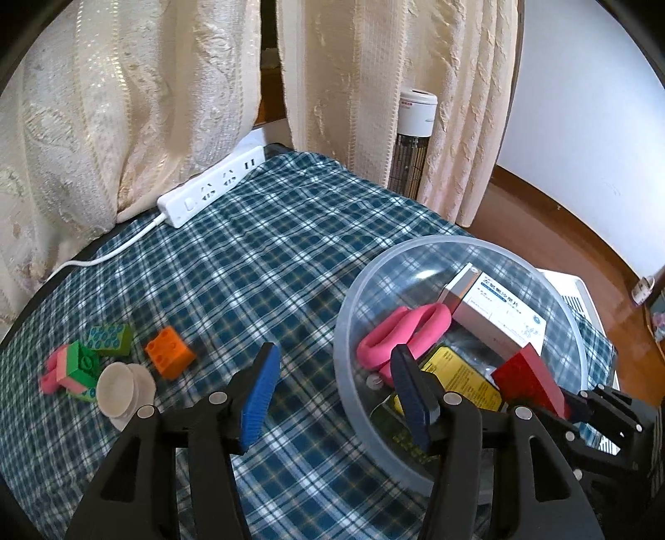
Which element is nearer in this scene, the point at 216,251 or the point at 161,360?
the point at 161,360

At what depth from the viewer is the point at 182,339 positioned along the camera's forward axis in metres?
0.192

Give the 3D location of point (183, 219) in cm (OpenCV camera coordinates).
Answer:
(-20.1, -8.3, 29.4)

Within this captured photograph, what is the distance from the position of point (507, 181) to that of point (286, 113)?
2441mm

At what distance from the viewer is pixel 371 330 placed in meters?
0.197

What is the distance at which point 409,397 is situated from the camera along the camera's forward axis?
85 mm

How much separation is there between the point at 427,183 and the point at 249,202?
0.679 meters

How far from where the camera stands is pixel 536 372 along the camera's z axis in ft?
0.361

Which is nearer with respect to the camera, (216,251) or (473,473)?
(473,473)

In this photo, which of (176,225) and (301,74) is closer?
(176,225)

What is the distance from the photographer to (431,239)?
225 millimetres

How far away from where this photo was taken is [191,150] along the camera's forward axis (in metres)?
0.243

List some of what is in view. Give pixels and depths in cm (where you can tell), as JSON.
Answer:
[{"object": "white medicine box", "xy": [499, 308], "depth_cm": 17.6}, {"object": "red brick", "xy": [532, 382], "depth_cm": 10.9}, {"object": "beige suction cup", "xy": [121, 391]}, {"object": "white power strip", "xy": [212, 187], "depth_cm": 31.4}, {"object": "orange brick", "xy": [171, 351], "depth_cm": 16.5}, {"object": "clear plastic bowl", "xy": [353, 291]}]

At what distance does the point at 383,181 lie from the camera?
506mm

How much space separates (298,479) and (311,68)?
1.884 ft

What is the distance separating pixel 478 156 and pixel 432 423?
136.3 cm

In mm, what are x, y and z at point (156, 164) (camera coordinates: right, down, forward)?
(-264, -174, 285)

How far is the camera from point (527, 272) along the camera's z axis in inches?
7.99
